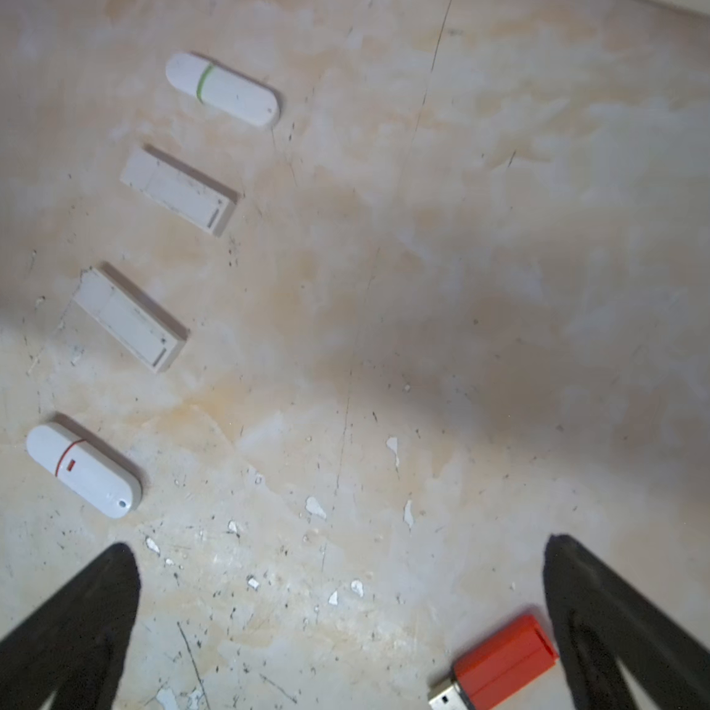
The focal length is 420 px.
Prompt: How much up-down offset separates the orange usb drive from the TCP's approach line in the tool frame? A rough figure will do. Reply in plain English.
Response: To bring the jaws onto the orange usb drive vertically in the wrist view, the gripper should travel 102 millimeters down.

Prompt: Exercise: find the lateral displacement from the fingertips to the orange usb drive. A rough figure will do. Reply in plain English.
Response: The left/right displacement of the orange usb drive relative to the tool tip is 70 millimeters right.

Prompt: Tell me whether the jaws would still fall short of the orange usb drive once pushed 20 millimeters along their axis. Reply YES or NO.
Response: YES

